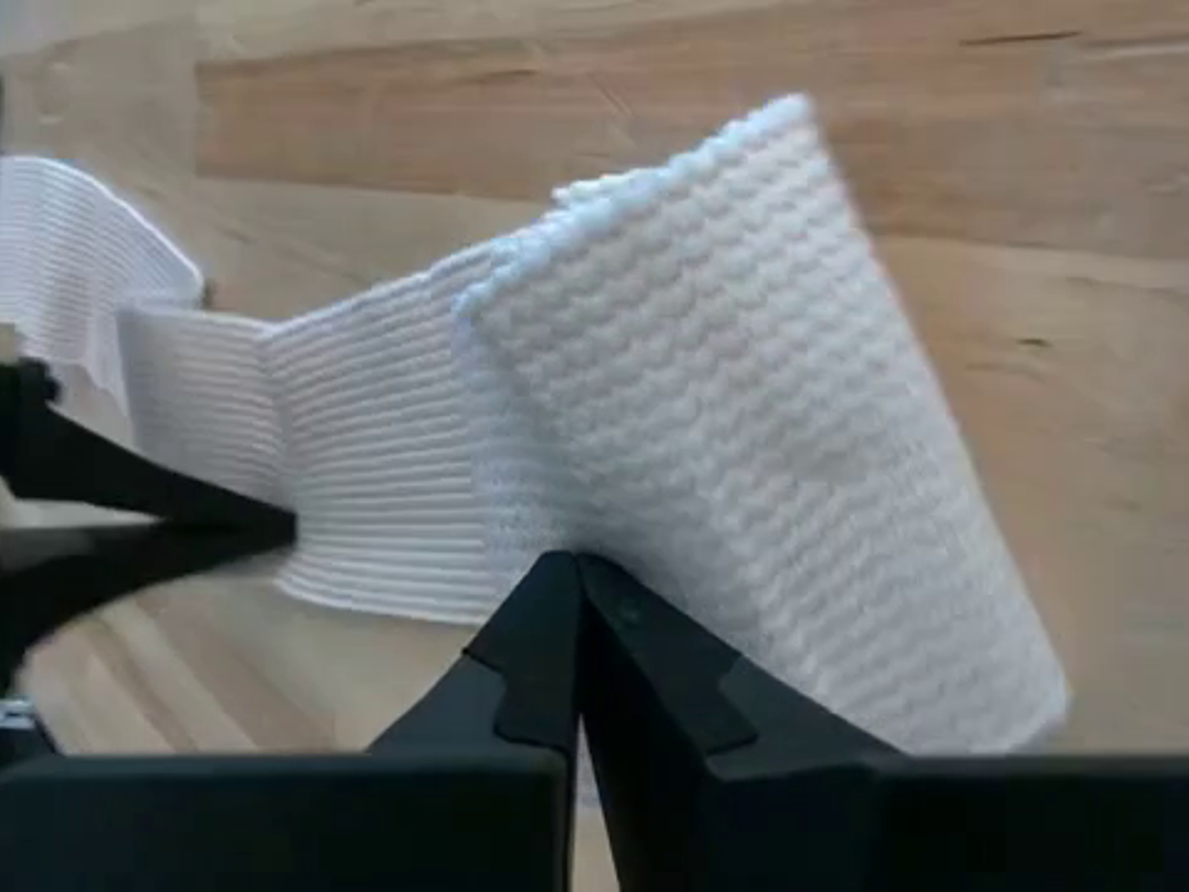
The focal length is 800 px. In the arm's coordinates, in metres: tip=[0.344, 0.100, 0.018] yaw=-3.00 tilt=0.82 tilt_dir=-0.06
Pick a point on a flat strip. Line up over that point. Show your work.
Flat strip: at (652, 472)
Where the gripper would land: (702, 538)
Error right in the picture ≈ 0.010 m (as if seen from straight overhead; perspective puts the point's pixel left of the landing spot)
Error up in the picture ≈ 0.018 m
Picture right, in the arm's axes = (cos(yaw), sin(yaw)) = (cos(-3.00), sin(-3.00)) = (-0.990, -0.141)
Picture up, in the arm's axes = (-sin(yaw), cos(yaw)) = (0.141, -0.990)
Move = error right × picture right + error up × picture up = 0.010 × (-0.990, -0.141) + 0.018 × (0.141, -0.990) = (-0.007, -0.019) m
Goal = tip + move = (0.344, 0.100) + (-0.007, -0.019) = (0.337, 0.081) m
Distance to move = √((-0.007)² + (-0.019)²) = 0.02025 m
Lined up to begin with (within 0.02 m)? 0.02025 ≥ 0.02, so no
